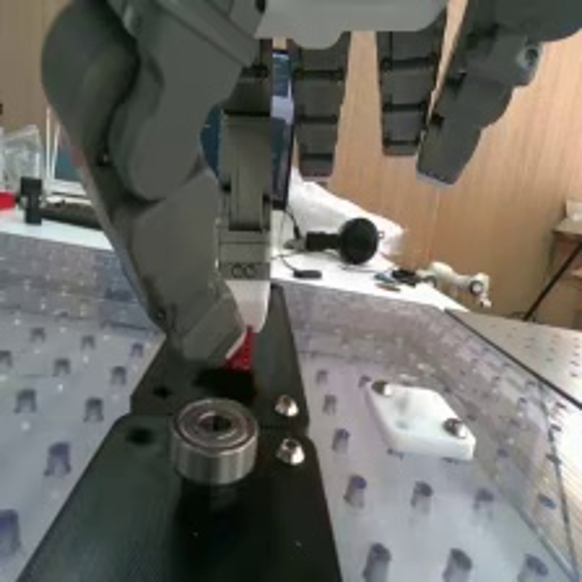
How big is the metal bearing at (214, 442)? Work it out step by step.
Physical span ≈ 2.2 cm
Edge pixels: (172, 442), (255, 442)
Span in pixels = 255 - 172 = 83 px
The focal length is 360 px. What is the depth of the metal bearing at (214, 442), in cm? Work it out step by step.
Depth = focal length · physical span / span in pixels = 360 · 2.2 / 83 = 9.5 cm
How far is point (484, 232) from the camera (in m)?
2.779
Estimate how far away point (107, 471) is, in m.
0.098
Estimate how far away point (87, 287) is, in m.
0.256
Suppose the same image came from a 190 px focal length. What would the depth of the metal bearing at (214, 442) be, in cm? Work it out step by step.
Depth = focal length · physical span / span in pixels = 190 · 2.2 / 83 = 5.0 cm
